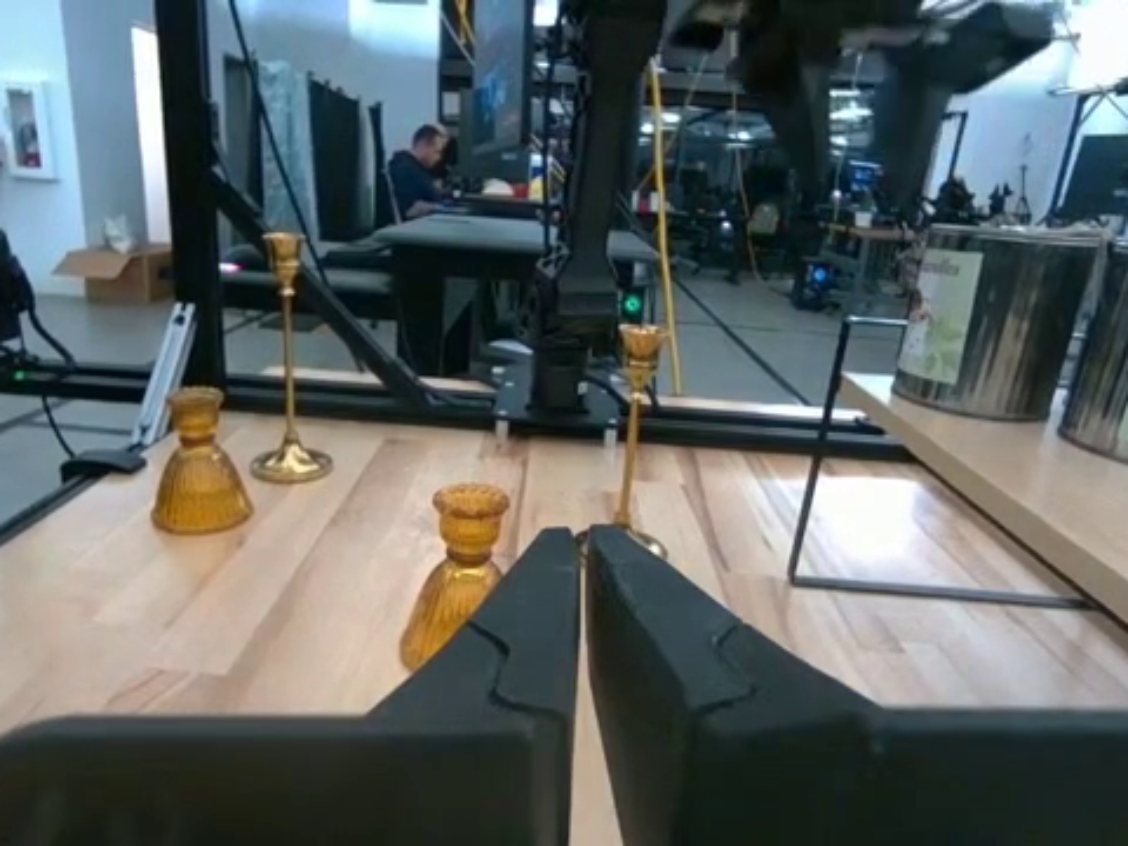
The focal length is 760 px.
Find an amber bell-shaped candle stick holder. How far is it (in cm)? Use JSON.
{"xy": [200, 506], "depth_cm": 53.0}
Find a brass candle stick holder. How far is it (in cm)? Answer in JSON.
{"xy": [645, 339], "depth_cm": 47.6}
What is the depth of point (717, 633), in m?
0.072
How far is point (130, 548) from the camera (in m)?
0.502
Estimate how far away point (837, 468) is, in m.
0.725
